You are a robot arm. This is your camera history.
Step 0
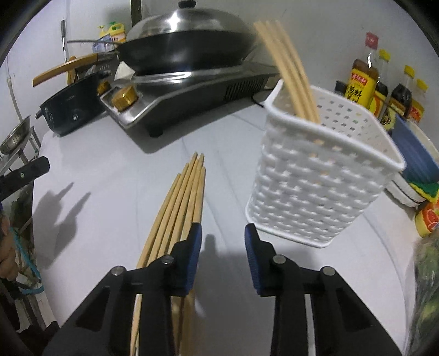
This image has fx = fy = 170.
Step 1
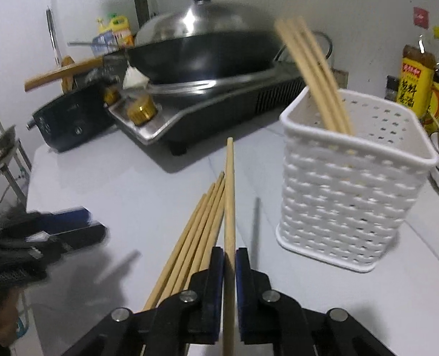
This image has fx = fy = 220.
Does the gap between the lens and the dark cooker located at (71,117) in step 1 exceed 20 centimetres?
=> Yes.
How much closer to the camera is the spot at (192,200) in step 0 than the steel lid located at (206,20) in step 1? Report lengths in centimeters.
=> 10.3 centimetres.
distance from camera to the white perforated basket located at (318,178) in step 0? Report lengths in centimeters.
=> 9.0 centimetres.
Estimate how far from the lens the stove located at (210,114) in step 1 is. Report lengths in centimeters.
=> 29.7 centimetres.
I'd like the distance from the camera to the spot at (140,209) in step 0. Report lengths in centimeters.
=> 17.1 centimetres.
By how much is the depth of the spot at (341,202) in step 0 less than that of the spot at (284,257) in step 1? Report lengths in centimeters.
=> 8.1 centimetres.
